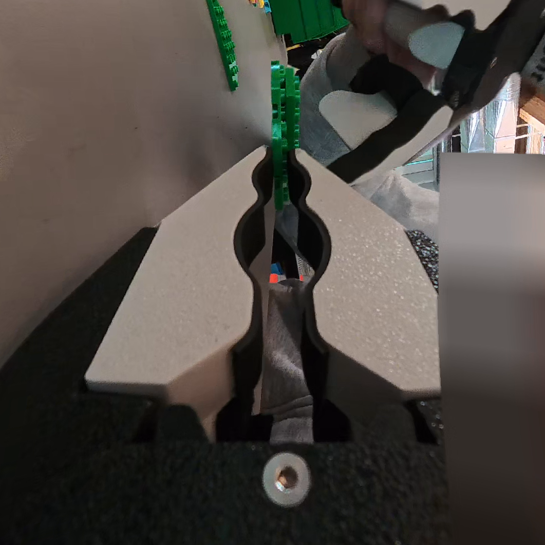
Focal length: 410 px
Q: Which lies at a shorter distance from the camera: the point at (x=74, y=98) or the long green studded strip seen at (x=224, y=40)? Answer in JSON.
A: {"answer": "point at (x=74, y=98)"}
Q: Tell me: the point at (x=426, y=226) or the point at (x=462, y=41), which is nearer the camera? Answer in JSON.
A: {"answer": "point at (x=462, y=41)"}
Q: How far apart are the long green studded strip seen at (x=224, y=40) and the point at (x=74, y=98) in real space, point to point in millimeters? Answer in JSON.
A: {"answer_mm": 194}
